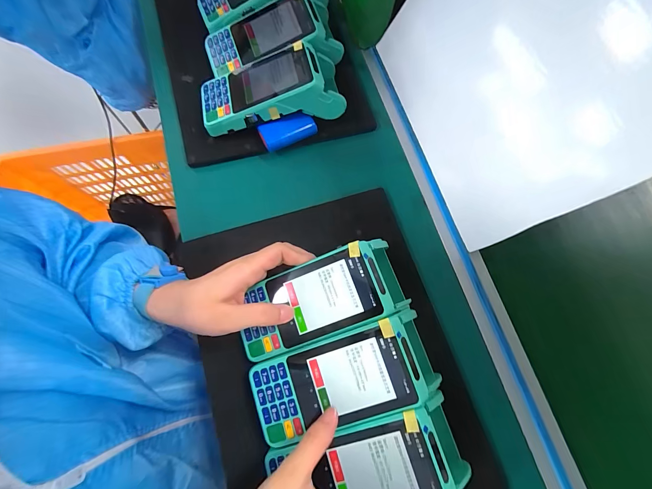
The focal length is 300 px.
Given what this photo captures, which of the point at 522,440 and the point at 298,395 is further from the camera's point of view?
the point at 522,440

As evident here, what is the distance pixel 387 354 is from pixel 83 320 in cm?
28.1

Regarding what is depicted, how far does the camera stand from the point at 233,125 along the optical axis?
0.357m

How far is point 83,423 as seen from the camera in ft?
0.758

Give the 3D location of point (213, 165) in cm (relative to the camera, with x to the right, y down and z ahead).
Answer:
(-14.1, -9.9, 37.4)

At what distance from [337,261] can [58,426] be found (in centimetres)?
24.1

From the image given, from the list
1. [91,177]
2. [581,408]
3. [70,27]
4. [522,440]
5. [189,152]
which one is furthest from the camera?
[91,177]

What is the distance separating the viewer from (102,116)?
1.800 m

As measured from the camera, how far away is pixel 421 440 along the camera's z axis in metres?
0.240

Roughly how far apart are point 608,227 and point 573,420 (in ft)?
1.548

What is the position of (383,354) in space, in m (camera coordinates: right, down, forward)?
(0.050, 0.096, 0.262)

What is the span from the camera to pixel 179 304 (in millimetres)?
253

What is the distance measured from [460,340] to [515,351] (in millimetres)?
61

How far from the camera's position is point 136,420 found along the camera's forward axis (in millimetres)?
314

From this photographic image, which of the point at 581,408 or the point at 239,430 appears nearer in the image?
the point at 239,430

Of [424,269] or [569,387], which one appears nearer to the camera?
[424,269]

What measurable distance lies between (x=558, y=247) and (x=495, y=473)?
2.027ft

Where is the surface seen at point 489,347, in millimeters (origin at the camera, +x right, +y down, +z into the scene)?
(183, 116, 336)

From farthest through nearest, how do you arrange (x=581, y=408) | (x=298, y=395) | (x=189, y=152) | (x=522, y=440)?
(x=581, y=408) > (x=189, y=152) > (x=522, y=440) > (x=298, y=395)

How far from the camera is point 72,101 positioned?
163.9 centimetres

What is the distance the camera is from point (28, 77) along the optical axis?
1.567 metres

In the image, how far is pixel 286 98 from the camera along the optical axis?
336 millimetres

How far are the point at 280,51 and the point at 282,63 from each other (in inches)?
0.56
